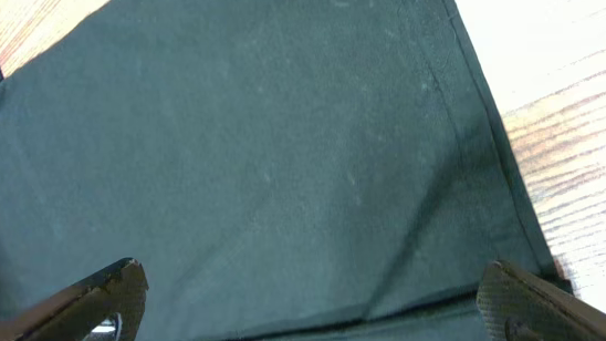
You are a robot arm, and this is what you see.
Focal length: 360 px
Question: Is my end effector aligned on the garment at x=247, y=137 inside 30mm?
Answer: no

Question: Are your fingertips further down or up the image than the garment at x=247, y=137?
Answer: down

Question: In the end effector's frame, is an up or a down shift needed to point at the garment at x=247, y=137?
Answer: down

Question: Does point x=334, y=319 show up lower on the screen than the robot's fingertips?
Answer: yes

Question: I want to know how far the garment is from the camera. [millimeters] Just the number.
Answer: 243

